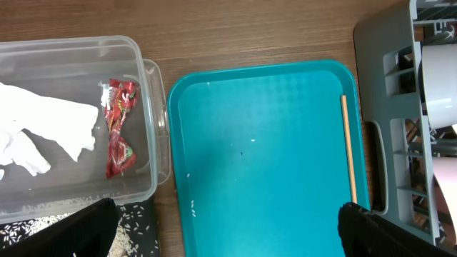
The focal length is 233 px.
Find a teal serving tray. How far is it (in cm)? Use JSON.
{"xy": [272, 157], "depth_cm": 37.3}
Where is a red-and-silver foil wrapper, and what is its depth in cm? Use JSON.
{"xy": [117, 128], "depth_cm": 30.5}
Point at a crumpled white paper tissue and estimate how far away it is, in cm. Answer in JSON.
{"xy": [43, 132], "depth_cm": 30.8}
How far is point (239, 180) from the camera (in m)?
0.367
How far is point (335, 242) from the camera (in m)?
0.386
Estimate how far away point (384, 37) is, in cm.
33.3
